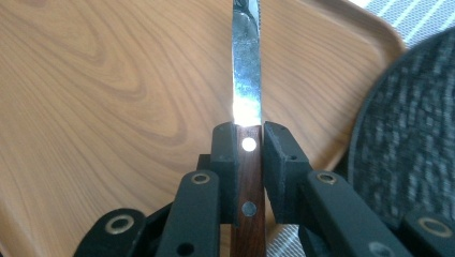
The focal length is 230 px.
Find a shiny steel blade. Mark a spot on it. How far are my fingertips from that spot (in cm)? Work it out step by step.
Where the fingertips would meet: pixel (245, 141), depth ≈ 11.2 cm
Shiny steel blade: pixel (247, 11), depth ≈ 10.4 cm
Ahead = object depth - fingertip depth = 10.4 - 11.2 = -0.8 cm
Right of the fingertips ≈ 0.0 cm
Down from the fingertips ≈ -5.9 cm
Straight-line distance = sqrt(ahead^2 + right^2 + down^2) = sqrt((-0.8)^2 + 0.0^2 + (-5.9)^2) = 6.0 cm
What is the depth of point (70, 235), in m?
0.147
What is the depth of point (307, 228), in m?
0.069
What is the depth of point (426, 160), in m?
0.125
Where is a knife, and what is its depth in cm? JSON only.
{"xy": [248, 231], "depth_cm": 8.3}
